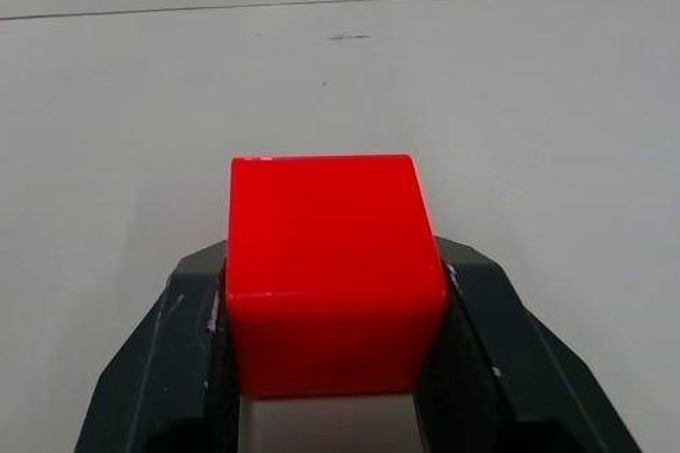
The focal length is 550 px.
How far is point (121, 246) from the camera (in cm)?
12.2
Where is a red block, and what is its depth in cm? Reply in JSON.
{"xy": [337, 292], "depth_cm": 6.9}
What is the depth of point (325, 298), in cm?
6.9
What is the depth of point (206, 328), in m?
0.063
